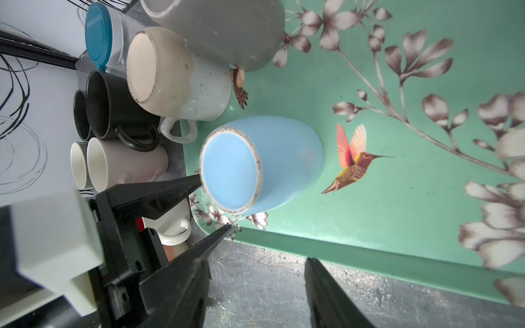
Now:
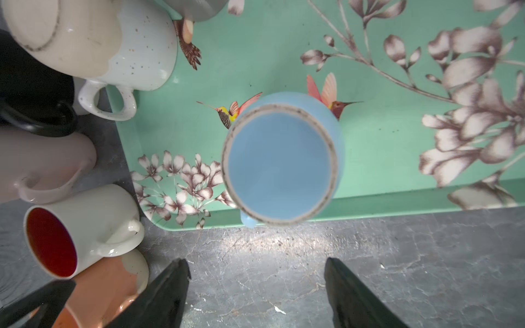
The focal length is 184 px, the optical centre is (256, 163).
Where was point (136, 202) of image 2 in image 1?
[189, 205]
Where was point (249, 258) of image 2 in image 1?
[269, 278]
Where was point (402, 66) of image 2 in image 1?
[443, 127]
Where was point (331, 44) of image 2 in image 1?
[364, 98]
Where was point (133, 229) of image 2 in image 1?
[184, 226]
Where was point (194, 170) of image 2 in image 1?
hidden
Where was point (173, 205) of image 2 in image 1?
[214, 214]
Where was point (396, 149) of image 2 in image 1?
[430, 212]
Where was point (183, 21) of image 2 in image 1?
[238, 70]
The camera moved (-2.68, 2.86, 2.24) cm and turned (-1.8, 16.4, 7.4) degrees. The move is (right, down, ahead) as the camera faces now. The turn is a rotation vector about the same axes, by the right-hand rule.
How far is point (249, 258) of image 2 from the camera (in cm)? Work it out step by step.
Same point in image 1: (269, 278)
Lens distortion: small, but non-square pixels can throw off triangulation
Depth by eye ≈ 23.1 cm
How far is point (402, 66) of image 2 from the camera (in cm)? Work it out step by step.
Same point in image 1: (443, 127)
Lens distortion: small, but non-square pixels can throw off triangulation
Depth by eye ≈ 15.1 cm
